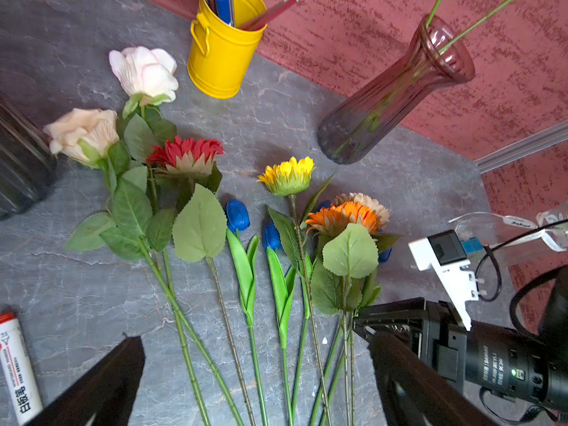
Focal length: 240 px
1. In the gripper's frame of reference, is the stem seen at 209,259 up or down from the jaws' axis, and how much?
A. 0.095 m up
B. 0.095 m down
B
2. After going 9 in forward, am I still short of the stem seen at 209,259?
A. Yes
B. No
B
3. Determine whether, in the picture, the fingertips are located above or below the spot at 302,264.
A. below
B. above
A
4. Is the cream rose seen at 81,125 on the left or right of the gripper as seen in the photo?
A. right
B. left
B
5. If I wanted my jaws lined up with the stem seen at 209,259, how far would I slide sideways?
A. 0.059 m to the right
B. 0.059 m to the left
B
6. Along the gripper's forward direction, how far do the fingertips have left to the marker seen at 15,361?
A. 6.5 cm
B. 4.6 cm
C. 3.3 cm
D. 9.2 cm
A
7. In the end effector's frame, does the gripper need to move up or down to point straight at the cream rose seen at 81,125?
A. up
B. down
A
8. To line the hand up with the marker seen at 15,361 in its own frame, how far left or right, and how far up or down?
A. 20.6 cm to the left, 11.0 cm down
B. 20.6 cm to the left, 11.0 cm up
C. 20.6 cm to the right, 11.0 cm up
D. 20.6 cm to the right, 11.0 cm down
A
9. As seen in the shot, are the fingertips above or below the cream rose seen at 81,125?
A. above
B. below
B
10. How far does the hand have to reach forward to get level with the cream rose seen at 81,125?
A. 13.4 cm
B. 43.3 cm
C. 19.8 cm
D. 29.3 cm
C
